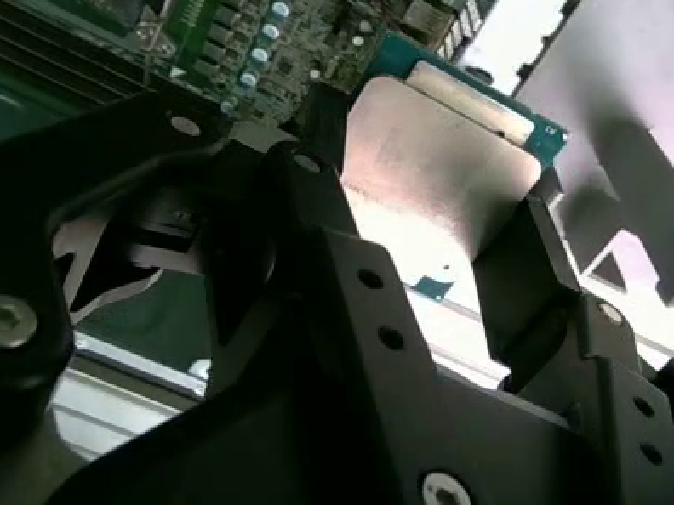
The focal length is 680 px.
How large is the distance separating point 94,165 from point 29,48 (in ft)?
1.00

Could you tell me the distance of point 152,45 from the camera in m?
0.34

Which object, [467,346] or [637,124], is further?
[467,346]

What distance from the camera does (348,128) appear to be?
140 mm

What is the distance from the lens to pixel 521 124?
0.460ft

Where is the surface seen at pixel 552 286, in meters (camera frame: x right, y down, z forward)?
(0.042, 0.007, 0.129)

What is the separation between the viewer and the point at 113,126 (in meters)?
0.10

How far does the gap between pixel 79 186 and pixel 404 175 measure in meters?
0.07

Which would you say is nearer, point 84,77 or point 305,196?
point 305,196

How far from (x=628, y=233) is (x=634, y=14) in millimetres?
115

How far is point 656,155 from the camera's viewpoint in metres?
0.34

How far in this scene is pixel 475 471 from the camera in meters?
0.07

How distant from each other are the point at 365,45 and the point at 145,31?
4.38 inches

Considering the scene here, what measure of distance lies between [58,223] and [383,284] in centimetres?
4.1

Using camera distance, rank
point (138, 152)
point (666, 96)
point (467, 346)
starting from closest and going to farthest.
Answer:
1. point (138, 152)
2. point (666, 96)
3. point (467, 346)

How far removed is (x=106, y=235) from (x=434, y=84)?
0.07 metres

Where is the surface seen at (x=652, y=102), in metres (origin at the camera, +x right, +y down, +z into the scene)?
(0.173, -0.082, 0.355)

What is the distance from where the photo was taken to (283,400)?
78mm

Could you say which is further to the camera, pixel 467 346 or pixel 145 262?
pixel 467 346

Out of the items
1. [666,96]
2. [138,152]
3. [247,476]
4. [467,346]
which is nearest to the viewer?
[247,476]

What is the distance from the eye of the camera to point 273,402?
77 millimetres

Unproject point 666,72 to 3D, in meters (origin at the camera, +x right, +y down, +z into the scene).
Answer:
(0.176, -0.096, 0.344)

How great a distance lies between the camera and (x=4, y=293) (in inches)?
2.77
